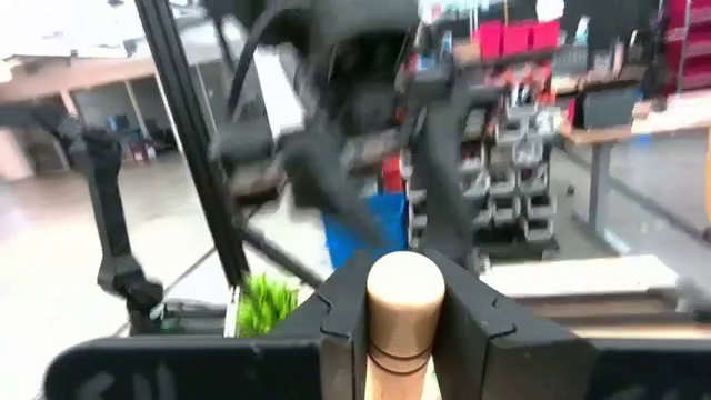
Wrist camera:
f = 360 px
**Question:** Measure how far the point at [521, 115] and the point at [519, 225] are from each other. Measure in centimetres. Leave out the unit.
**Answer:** 66

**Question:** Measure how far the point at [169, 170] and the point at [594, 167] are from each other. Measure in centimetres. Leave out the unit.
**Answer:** 528

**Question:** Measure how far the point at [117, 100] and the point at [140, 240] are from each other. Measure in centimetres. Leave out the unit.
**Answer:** 236

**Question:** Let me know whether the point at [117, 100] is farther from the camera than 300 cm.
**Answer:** Yes

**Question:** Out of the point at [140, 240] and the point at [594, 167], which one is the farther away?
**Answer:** point at [140, 240]

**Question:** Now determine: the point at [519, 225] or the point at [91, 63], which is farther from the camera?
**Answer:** point at [91, 63]

